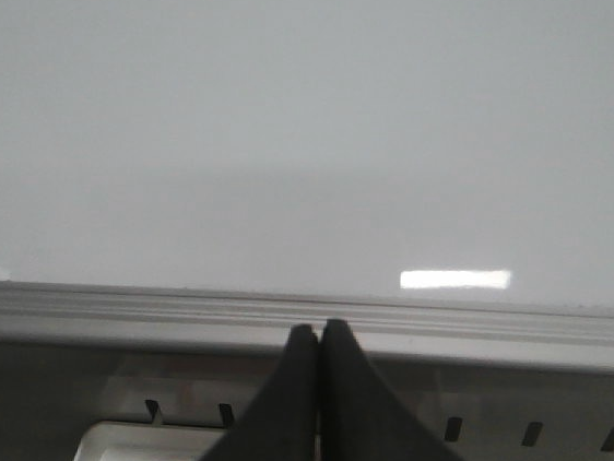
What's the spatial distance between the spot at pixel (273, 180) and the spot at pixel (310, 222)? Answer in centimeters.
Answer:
2.1
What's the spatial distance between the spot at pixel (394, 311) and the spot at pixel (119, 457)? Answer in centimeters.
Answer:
20.2
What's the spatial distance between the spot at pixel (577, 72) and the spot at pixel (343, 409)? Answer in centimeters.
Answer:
17.4
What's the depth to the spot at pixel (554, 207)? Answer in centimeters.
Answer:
19.1
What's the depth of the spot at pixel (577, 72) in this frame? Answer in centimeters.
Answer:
19.8
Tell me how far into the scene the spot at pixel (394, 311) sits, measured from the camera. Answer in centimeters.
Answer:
18.2
